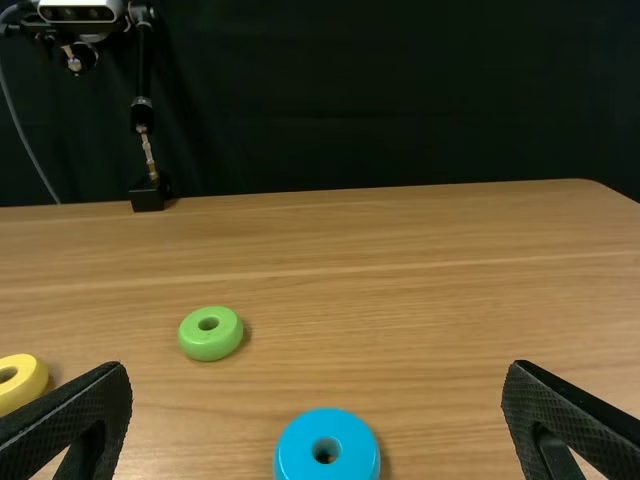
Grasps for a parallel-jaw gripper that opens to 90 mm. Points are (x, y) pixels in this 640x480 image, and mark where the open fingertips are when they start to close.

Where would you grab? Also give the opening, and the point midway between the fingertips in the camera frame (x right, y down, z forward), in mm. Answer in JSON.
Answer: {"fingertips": [[168, 351], [255, 327]], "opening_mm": 74, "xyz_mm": [-86, 83, 330]}

